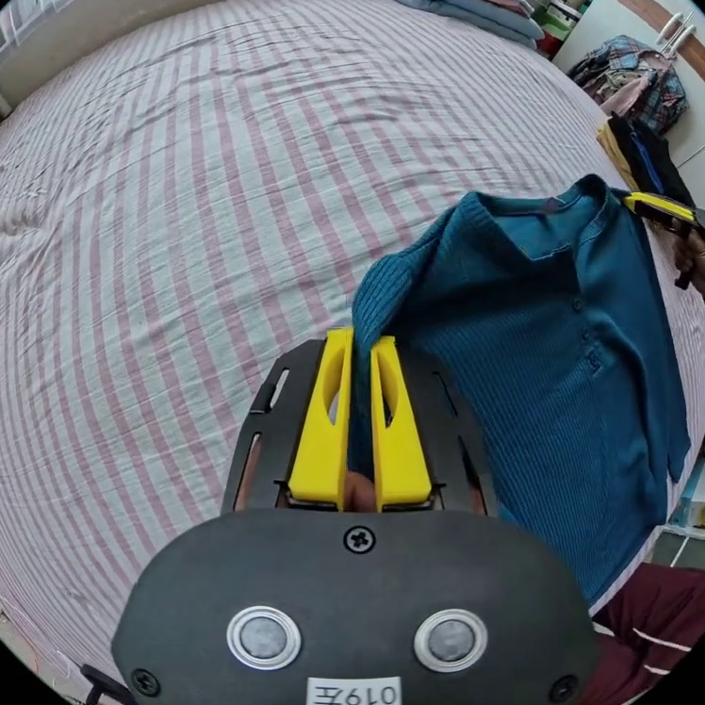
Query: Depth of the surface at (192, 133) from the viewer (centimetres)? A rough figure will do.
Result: Approx. 28 centimetres
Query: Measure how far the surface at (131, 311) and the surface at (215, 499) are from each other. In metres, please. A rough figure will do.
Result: Approx. 0.24 metres
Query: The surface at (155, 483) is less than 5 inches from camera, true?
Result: No
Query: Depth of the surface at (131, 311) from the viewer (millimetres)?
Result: Approx. 248 millimetres
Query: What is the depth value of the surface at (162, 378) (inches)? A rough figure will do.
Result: Approx. 10 inches
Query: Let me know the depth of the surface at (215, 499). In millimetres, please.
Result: Approx. 247 millimetres
